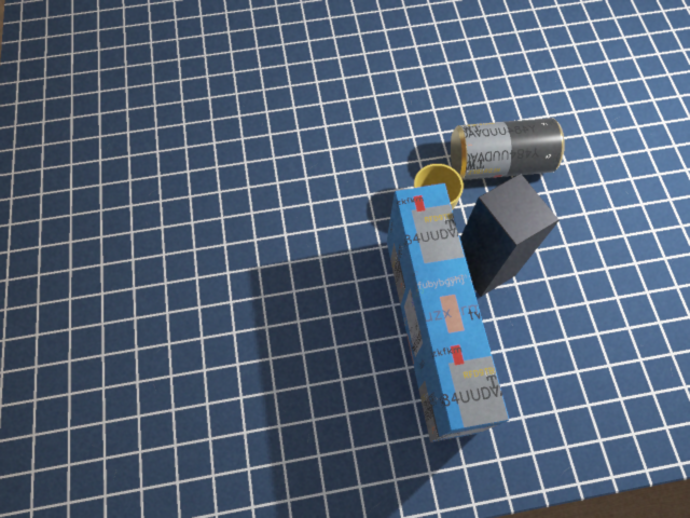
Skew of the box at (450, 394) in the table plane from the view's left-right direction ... 80°
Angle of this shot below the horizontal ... 68°
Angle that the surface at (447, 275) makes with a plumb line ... 90°
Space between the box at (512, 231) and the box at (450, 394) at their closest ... 0.02 metres
